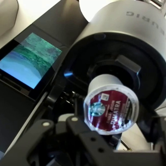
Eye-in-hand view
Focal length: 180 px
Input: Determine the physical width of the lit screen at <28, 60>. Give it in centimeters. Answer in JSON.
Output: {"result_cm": 5.6}
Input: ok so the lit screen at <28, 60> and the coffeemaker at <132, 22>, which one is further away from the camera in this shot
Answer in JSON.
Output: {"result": "lit screen"}
